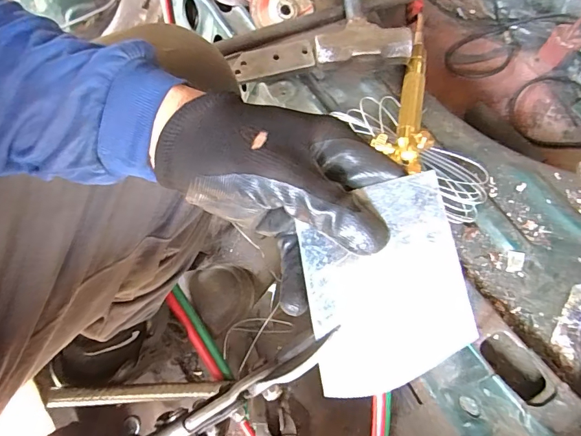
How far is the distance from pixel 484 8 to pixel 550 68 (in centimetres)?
21.1

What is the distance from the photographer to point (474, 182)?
0.53 metres

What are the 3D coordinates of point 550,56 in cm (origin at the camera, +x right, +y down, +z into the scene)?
(46.3, -28.7, 76.8)

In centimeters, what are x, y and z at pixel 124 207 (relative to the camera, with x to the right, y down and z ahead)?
(-13.5, -0.8, 35.2)

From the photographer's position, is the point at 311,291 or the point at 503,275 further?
the point at 503,275

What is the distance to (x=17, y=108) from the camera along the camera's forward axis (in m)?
0.26

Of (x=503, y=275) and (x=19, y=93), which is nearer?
(x=19, y=93)

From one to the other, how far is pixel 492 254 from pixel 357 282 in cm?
31.6

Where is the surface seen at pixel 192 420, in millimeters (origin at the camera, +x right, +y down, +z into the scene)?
(-54, 110, 237)

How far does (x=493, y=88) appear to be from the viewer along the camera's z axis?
767mm

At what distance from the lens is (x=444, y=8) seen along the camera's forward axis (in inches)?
35.31

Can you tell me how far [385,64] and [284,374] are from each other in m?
0.48

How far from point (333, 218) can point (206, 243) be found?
0.52 meters

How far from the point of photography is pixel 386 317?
24.0cm

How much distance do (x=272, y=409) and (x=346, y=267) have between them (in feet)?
1.54

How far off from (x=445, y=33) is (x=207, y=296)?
2.201ft

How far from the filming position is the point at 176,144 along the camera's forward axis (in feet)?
0.81

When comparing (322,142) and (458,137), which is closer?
(322,142)

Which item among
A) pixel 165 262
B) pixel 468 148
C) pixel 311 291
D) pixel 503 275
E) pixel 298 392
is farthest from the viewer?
pixel 298 392

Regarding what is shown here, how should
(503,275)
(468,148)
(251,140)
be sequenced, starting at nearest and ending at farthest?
(251,140) → (503,275) → (468,148)

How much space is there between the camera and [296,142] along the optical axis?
0.23 m

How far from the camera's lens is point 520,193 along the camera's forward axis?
53.1cm

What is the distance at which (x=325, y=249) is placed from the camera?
0.844 feet
